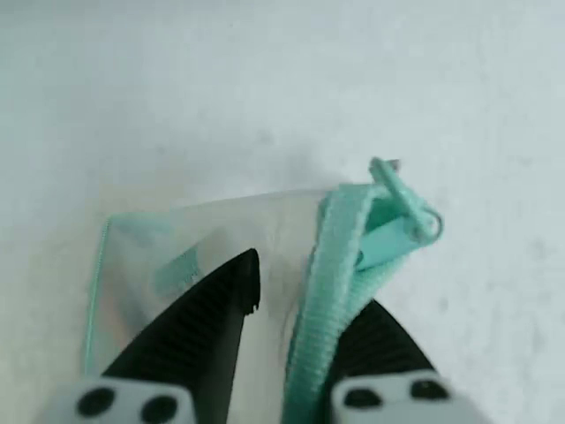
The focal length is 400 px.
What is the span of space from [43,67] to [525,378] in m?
0.331

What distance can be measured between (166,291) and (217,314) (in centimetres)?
11.4

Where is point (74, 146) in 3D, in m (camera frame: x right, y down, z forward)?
(-0.127, -0.039, 0.236)

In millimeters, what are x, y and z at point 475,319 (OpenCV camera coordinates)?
(103, 60, 224)

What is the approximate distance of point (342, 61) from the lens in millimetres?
227

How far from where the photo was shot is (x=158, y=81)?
0.233 m

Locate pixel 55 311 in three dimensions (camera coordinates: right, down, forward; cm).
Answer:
(-13.8, 5.8, 23.5)

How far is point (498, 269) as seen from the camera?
22.3 centimetres

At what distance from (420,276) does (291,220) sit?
0.080m

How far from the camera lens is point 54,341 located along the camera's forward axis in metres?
0.235

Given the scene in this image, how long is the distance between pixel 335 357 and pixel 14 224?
22.8 cm

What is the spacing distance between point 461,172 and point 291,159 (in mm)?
96

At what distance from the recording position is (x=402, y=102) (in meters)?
0.226

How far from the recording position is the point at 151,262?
213 millimetres

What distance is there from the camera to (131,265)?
0.220 meters

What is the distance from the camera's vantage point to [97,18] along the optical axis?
0.771ft

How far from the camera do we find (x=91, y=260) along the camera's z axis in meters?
0.234

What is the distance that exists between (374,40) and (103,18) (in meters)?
0.159
